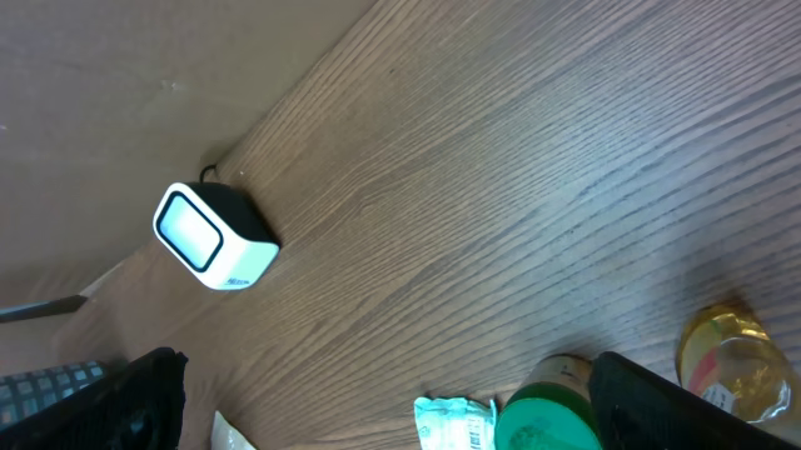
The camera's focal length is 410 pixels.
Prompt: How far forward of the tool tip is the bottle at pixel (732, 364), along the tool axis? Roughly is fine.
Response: Approximately 3 inches

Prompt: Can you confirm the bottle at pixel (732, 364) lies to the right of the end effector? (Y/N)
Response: Y

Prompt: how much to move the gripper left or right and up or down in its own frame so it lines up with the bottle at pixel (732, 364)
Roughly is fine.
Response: 7 inches right, 3 inches down

